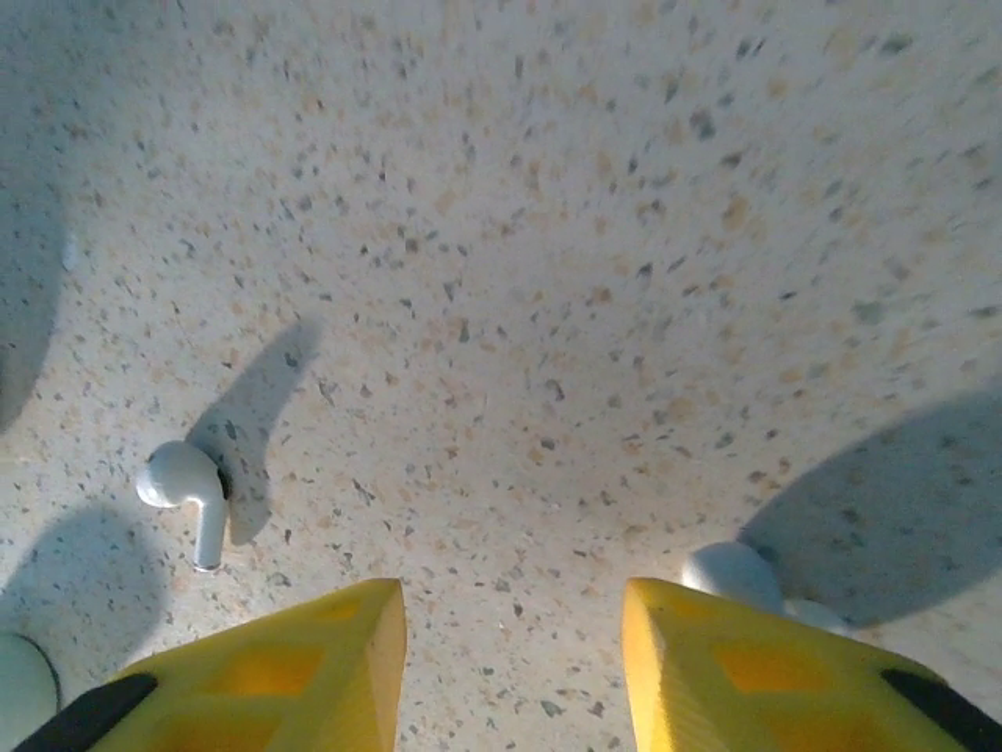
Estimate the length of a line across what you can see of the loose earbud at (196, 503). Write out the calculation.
Physical span ~ 2.6 cm
Opposite edges: (154, 451), (223, 536)
Apparent span = sqrt((223 - 154)**2 + (536 - 451)**2) = 109 px
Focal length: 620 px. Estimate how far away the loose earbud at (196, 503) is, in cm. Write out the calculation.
Distance = focal length * physical span / apparent span = 620 * 2.6 / 109 = 14.8 cm
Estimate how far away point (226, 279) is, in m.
0.15
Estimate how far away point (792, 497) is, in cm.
10.2
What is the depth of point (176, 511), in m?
0.16
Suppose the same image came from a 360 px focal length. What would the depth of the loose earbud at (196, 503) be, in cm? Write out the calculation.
Distance = focal length * physical span / apparent span = 360 * 2.6 / 109 = 8.6 cm
